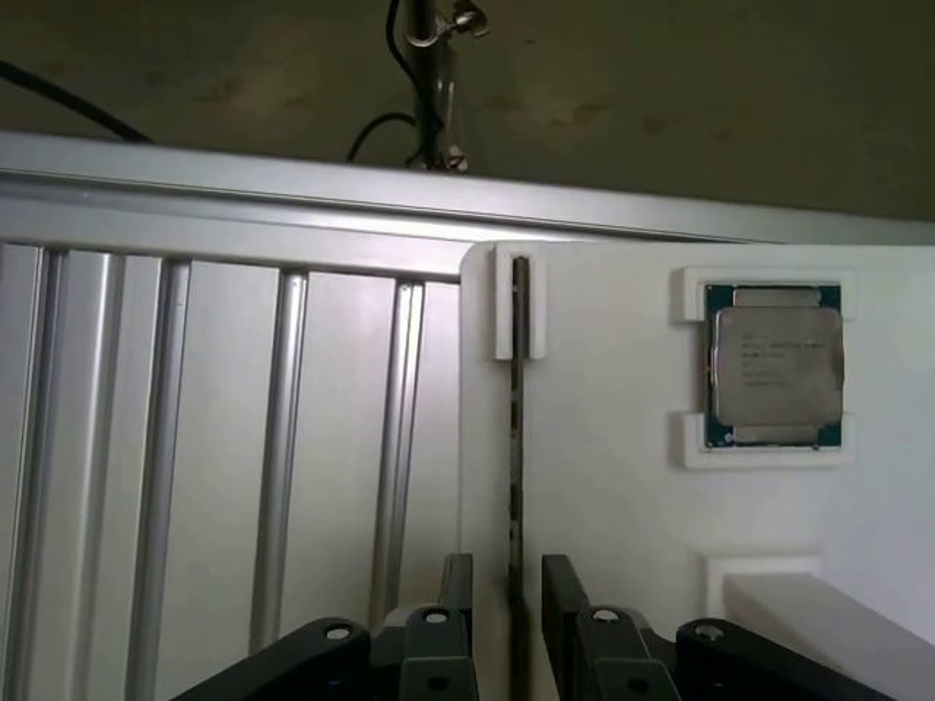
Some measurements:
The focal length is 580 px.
A grasp on the processor chip requires a jaw opening of about 4.3 centimeters.
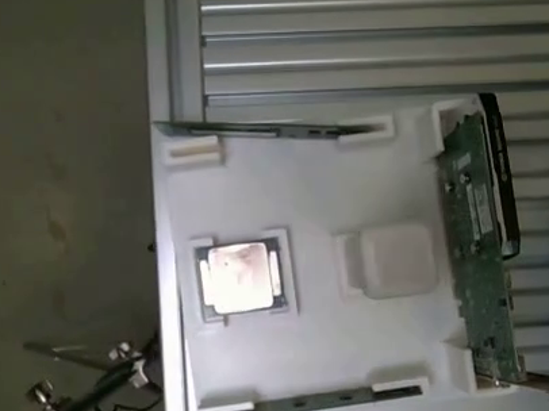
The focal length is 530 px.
A grasp on the square silver processor chip requires a jaw opening of about 5.0 centimeters.
